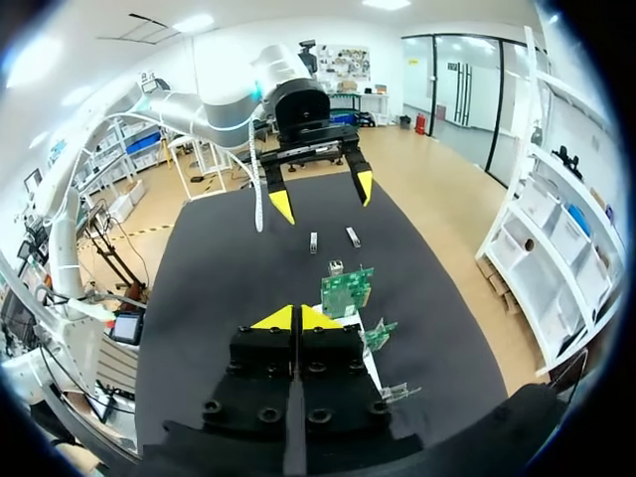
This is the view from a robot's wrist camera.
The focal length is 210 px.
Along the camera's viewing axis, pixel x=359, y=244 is 46.9 cm out.
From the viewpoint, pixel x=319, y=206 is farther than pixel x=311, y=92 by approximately 39.8 cm.
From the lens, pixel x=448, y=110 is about 283.7 cm away.
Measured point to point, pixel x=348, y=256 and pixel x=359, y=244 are 4.3 cm apart.
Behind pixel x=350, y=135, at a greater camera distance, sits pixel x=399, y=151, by 254.5 cm.
